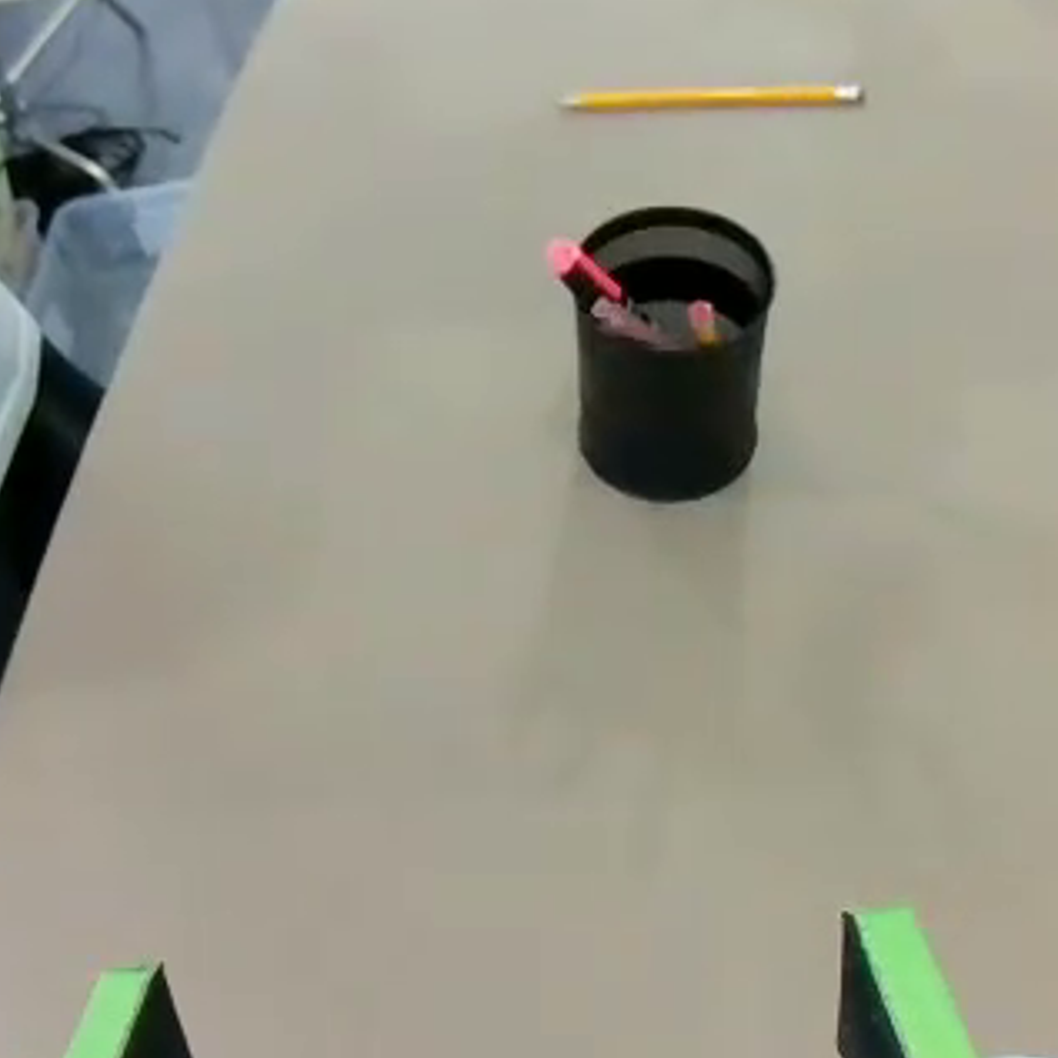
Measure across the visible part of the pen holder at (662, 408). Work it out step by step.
True span ≈ 12.6 cm
Opposite edges: (675, 208), (675, 498)
Apparent span = 498 − 208 = 290 px
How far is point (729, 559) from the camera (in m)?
0.513
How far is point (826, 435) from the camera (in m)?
0.540
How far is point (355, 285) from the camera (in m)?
0.616
